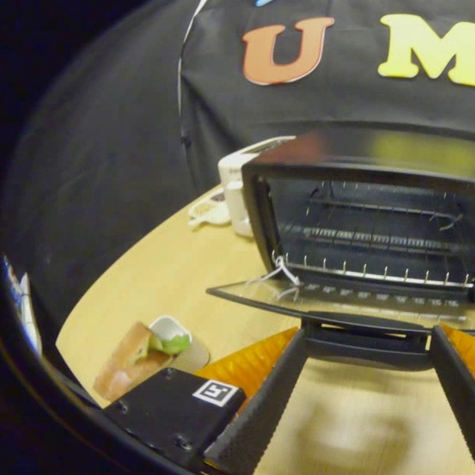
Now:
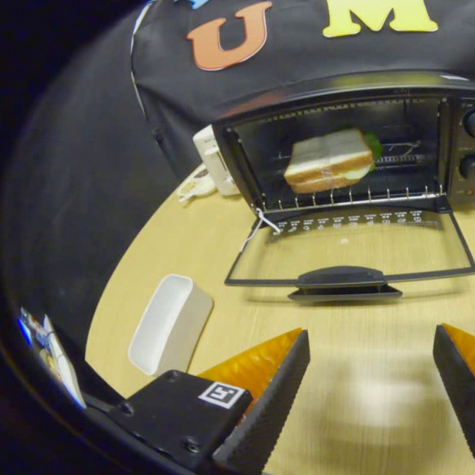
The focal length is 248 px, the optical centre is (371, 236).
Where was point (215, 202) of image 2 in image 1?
[227, 237]
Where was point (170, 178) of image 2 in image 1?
[187, 188]
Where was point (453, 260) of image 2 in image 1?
hidden
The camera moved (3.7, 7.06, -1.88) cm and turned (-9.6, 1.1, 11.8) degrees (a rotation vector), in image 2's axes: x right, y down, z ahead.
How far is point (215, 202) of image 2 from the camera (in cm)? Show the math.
Match in image 1: (227, 237)
Lens distortion: too large to triangulate
Depth by eye ≈ 43.9 cm
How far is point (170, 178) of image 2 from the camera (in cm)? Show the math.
Match in image 1: (187, 188)
Lens distortion: too large to triangulate
Depth by eye ≈ 65.6 cm
